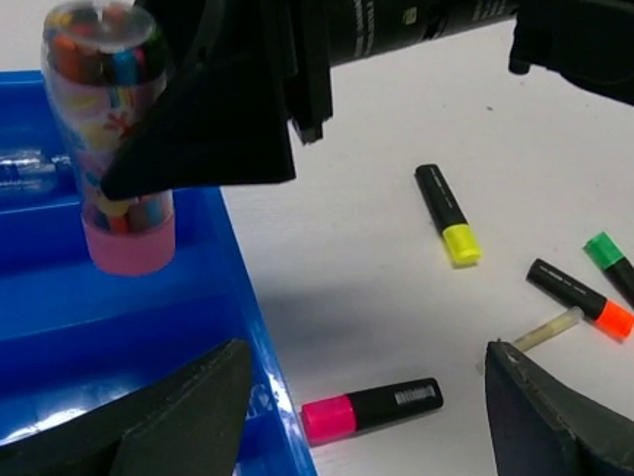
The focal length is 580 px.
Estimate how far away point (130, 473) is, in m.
0.082
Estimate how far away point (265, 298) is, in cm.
43.5
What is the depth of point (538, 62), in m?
0.237
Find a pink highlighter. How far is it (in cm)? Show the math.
Pixel: (370, 408)
Endpoints: (366, 390), (377, 428)
Size in the image = √((377 - 366)² + (428 - 390)²) = 40 px
Real size ≈ 2.7 cm
Distance from the camera = focal length × real size / size in the image = 580 × 2.7 / 40 = 39.1 cm
